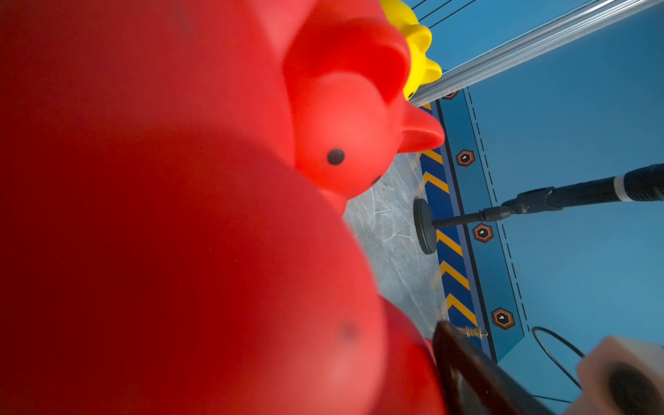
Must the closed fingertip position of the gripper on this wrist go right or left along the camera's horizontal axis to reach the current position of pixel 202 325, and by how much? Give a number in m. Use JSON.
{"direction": "left", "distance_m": 0.020}

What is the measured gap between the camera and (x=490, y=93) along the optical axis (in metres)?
0.63

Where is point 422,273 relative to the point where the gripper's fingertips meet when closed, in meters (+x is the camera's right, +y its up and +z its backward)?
(0.178, -0.068, -0.330)

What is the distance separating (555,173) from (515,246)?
18.2 centimetres

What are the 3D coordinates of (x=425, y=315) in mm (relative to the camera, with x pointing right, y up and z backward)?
(173, -180, -400)

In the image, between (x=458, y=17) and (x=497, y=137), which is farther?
(x=497, y=137)

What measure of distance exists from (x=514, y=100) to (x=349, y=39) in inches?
29.26

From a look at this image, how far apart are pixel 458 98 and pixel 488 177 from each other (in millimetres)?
234

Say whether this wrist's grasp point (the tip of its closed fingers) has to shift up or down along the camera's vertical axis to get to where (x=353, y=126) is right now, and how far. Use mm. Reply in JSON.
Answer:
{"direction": "up", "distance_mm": 80}

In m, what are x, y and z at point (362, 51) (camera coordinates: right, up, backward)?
(0.012, 0.046, -0.075)

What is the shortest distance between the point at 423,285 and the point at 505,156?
422 mm

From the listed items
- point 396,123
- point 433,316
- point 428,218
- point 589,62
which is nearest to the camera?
point 396,123

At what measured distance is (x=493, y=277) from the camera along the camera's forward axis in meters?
0.59

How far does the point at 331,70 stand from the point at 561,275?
0.72 metres

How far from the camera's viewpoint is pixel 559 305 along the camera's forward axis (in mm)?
519

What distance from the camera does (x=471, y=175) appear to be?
63.9cm

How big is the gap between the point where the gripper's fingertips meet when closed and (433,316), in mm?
436

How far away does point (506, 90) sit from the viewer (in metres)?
0.61

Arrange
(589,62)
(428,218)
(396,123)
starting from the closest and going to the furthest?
(396,123) < (428,218) < (589,62)

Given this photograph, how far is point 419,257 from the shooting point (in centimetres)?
43.1

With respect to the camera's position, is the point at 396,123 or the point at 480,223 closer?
the point at 396,123

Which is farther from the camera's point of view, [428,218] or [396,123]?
[428,218]

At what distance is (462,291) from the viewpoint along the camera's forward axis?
0.62 metres

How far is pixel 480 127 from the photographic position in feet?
2.10

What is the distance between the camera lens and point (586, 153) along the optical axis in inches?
20.37

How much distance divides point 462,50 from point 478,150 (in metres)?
0.25

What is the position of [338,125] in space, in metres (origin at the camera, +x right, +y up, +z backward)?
(0.005, 0.029, -0.092)
